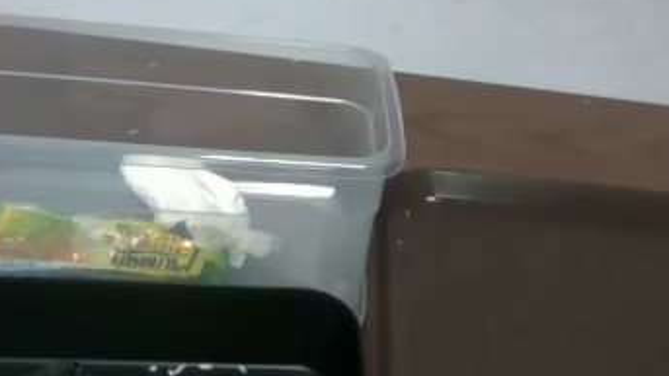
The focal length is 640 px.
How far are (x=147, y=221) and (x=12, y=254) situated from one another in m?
0.06

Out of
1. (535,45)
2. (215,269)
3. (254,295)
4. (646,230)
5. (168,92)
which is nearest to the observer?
(254,295)

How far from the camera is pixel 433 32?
0.58 m

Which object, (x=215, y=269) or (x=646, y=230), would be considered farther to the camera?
(x=646, y=230)

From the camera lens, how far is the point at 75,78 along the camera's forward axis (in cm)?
43.9

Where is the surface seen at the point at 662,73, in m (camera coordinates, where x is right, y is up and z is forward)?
(0.321, 0.113, 0.590)

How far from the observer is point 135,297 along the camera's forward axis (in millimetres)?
286

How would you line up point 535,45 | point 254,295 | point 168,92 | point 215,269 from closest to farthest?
point 254,295 → point 215,269 → point 168,92 → point 535,45

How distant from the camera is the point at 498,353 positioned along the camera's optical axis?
0.32 meters

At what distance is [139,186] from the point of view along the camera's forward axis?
32.6 cm

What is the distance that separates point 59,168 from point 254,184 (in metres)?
0.09

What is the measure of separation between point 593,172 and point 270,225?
0.27 m

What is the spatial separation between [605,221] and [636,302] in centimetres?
8.0

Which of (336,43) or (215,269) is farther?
(336,43)

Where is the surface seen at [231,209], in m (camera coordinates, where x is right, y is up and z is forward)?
(-0.052, -0.011, 0.331)

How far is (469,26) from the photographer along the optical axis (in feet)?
1.89

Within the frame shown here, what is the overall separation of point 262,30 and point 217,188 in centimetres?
30.8

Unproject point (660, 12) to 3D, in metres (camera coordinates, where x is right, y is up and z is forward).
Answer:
(0.303, 0.163, 0.557)

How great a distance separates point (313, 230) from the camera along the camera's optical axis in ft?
1.13

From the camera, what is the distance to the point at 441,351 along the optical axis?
316mm

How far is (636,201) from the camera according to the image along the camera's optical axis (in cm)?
43.1

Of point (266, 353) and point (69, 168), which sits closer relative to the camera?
point (266, 353)

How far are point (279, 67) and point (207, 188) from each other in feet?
0.60
